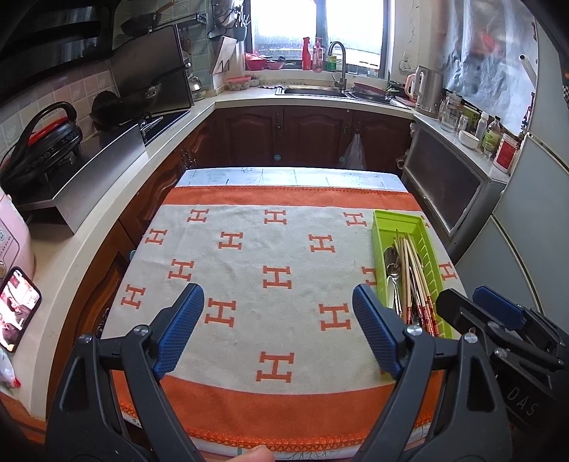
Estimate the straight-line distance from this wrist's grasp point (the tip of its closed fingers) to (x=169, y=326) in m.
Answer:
0.071

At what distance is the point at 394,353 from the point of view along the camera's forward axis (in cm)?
6.1

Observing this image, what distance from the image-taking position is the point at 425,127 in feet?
2.756

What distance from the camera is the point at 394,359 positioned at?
0.197 ft

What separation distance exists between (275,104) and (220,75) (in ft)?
1.565

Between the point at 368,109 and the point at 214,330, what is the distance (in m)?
1.147

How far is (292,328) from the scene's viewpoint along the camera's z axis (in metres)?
0.292

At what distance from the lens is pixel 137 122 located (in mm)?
695

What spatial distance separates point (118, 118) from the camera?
0.592m

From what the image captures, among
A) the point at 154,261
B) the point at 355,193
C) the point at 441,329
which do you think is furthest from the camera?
the point at 355,193

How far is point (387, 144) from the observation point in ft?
3.535

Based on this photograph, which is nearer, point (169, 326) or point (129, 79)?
point (169, 326)

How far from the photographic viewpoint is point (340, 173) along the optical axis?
23.85 inches

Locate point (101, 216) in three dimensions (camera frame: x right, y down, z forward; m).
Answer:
(-0.351, -0.012, 0.328)

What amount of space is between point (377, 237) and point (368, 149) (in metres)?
0.922

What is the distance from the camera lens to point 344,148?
111.8cm

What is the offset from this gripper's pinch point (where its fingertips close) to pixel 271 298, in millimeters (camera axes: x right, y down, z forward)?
(-12, 84, 199)

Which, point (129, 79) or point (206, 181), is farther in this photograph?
point (129, 79)

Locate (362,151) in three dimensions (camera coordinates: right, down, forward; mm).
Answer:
(460, -390, 1092)

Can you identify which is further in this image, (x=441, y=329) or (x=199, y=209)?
(x=199, y=209)

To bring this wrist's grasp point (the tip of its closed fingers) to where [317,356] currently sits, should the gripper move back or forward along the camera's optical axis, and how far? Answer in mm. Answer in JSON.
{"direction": "forward", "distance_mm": 129}

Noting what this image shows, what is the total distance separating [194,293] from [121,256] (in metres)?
0.449

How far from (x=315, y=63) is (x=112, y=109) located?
1.327m

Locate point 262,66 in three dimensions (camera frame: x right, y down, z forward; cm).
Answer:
(-11.7, -111.6, 126.2)

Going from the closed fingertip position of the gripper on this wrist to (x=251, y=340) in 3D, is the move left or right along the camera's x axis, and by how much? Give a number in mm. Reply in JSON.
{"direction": "left", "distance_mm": 39}

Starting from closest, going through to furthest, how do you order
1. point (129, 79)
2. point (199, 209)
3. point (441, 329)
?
point (441, 329)
point (199, 209)
point (129, 79)

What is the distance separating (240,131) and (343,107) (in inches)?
21.52
